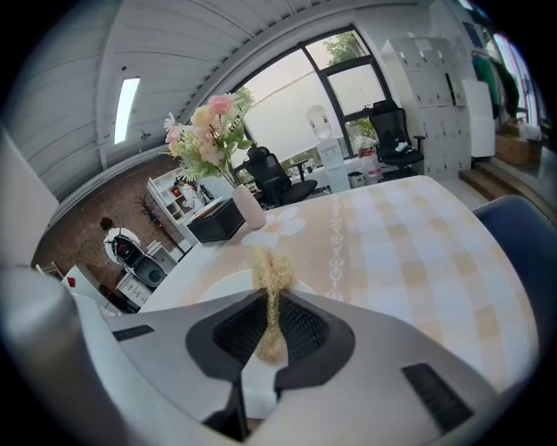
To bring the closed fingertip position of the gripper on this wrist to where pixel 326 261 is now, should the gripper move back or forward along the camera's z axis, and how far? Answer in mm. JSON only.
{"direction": "forward", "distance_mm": 68}

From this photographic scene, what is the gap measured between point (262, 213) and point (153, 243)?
2967 mm

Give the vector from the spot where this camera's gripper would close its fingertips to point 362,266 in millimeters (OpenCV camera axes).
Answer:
(115, -2, 35)

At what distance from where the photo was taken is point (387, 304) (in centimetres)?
9.3

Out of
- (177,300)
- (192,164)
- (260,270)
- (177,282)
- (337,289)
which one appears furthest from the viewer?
(177,282)

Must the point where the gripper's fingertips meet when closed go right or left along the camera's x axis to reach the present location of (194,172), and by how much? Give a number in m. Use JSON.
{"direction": "left", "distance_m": 0.142}

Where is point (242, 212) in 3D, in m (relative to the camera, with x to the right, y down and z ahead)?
(-0.088, -0.035, 0.347)

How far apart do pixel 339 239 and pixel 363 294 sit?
0.10 m

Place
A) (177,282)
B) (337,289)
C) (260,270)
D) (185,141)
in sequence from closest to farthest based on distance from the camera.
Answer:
(260,270) < (337,289) < (185,141) < (177,282)

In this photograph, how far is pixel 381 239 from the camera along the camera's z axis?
0.505 ft

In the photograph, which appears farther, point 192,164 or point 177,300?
point 177,300

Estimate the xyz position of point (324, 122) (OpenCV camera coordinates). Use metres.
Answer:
(0.637, -1.336, 1.392)

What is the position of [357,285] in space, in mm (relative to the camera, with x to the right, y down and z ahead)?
(93, 68, 127)

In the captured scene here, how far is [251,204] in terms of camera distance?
1.102 ft

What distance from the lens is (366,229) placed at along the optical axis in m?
0.18

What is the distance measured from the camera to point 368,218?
199 mm

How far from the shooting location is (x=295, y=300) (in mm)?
82

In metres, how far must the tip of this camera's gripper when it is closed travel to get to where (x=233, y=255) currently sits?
0.22

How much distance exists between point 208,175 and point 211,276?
222mm

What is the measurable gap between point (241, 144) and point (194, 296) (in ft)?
1.15

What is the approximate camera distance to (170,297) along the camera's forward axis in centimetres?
27.1

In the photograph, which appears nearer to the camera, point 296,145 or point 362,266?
point 362,266

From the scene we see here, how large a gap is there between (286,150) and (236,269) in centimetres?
249.0

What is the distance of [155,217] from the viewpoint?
2205 millimetres

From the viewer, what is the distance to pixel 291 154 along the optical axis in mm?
2253

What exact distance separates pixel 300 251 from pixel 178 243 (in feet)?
10.57

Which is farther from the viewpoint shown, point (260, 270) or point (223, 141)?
point (223, 141)
